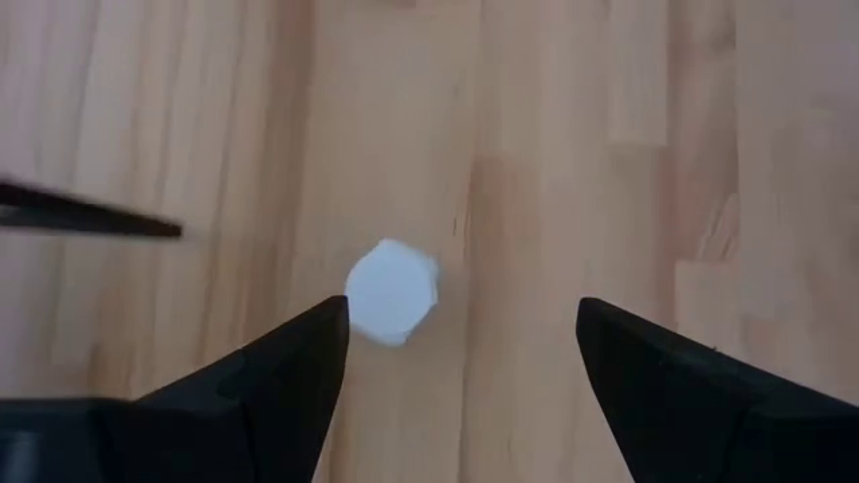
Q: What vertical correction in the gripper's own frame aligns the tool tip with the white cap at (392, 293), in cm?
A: 3.4 cm down
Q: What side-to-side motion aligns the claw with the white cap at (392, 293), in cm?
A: 2.9 cm to the left
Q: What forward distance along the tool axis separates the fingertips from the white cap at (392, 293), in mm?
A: 85 mm
